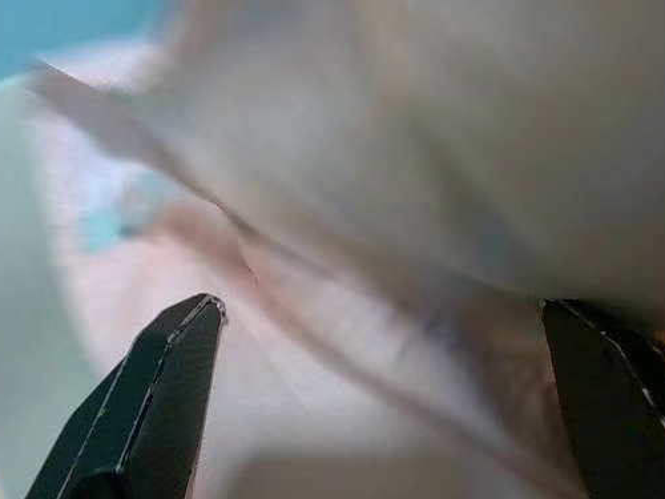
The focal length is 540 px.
Where along the depth axis is point [189, 413], counting from the camera?
Answer:
8.9 cm.
what's the real distance point [127, 494] to point [189, 413]
Answer:
2.1 cm.
Is point [127, 494] less than 3 cm away from where the picture was taken?
Answer:
No.
Checking: how far is point [407, 361] from my camera right now?
Answer:
11.7 cm.
